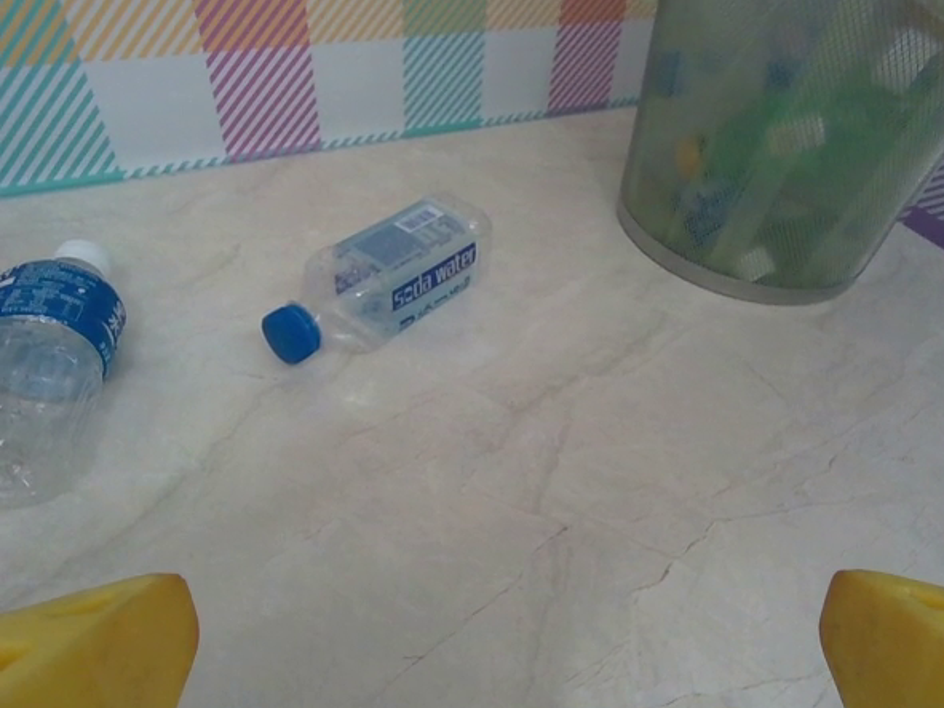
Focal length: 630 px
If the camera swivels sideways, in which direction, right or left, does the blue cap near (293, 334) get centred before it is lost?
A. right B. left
B. left

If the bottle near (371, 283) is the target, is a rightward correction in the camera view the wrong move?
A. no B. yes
B. yes

